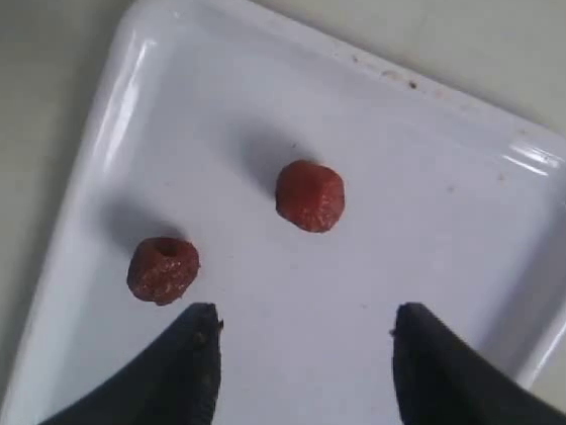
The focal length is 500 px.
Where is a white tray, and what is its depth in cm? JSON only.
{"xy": [480, 218], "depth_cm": 18.2}
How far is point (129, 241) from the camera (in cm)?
21.2
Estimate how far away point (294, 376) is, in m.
0.209
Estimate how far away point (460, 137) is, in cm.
17.8
